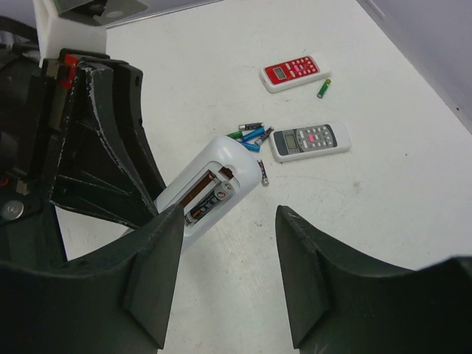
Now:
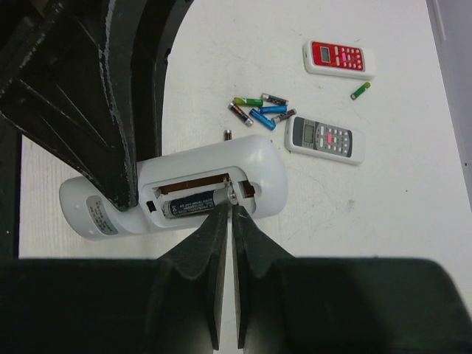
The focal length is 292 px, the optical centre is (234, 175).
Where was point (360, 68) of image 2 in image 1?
[314, 70]
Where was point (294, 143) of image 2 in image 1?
[281, 154]
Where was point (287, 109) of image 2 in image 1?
[265, 129]
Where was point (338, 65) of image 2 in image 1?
[294, 76]
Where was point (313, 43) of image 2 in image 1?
[265, 69]
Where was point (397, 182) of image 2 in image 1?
[393, 150]
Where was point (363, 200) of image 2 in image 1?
[367, 178]
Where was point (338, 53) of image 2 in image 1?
[290, 67]
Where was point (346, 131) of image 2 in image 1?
[324, 126]
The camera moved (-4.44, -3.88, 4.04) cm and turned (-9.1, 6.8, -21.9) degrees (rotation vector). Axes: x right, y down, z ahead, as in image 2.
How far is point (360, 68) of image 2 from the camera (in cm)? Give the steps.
In image 1: (314, 70)
Lens distortion: small
Without the rotation = (314, 70) rotated by (9.1, -6.8, 21.9) degrees = (325, 53)
Shift in x = 325 - 360 = -35 px
Pixels from centre = 325 - 234 = 91 px
Depth = (focal length * move right - pixels from centre * move ahead) / shift = (292 * (-4.44) - 91 * 4.04) / (-35) = (-1296.48 - 367.64) / (-35) = -1664.12 / (-35) = 47.5 cm
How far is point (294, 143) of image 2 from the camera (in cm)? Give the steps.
In image 1: (281, 154)
Lens distortion: small
Without the rotation = (281, 154) rotated by (9.1, -6.8, 21.9) degrees = (261, 121)
Shift in x = 261 - 294 = -33 px
Pixels from centre = 261 - 234 = 27 px
Depth = (focal length * move right - pixels from centre * move ahead) / shift = (292 * (-4.44) - 27 * 4.04) / (-33) = (-1296.48 - 109.08) / (-33) = -1405.56 / (-33) = 42.6 cm
